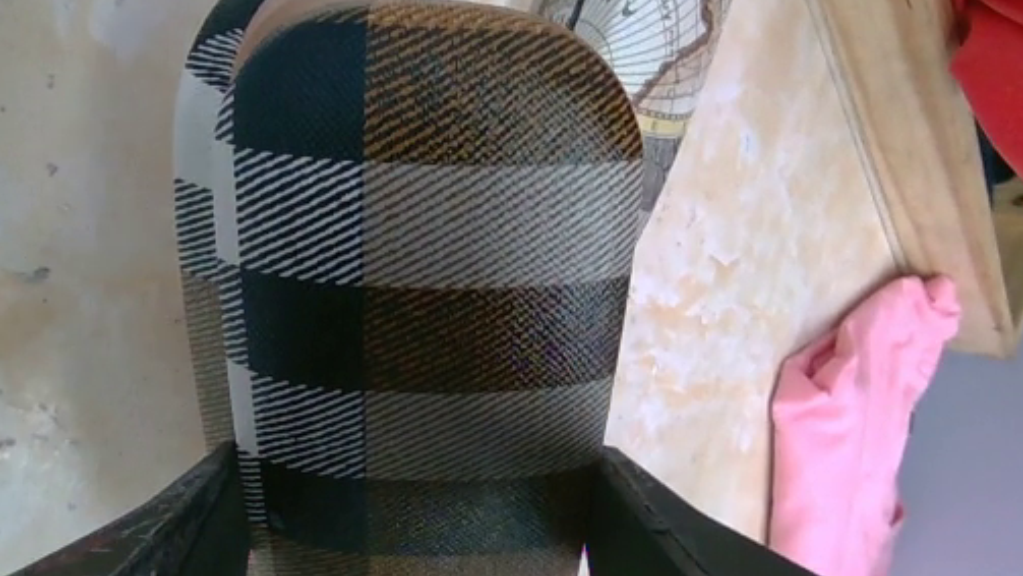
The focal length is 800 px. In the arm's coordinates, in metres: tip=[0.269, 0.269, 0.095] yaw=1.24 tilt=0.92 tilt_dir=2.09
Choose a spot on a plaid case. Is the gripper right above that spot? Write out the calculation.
Plaid case: at (422, 165)
Spot straight below the gripper: (427, 454)
Error right in the picture: about -0.025 m
Error up in the picture: about 0.053 m
Picture right, in the arm's axes = (cos(yaw), sin(yaw)) = (cos(1.24), sin(1.24)) = (0.325, 0.946)
Picture up, in the arm's axes = (-sin(yaw), cos(yaw)) = (-0.946, 0.325)
Move = error right * picture right + error up * picture up = -0.025 * (0.325, 0.946) + 0.053 * (-0.946, 0.325) = (-0.058, -0.006) m
Goal = tip + move = (0.269, 0.269) + (-0.058, -0.006) = (0.211, 0.263) m
Length of the move = sqrt((-0.058)^2 + (-0.006)^2) = 0.058 m
Lined up (within 0.02 m)? 0.058 >= 0.02, so no
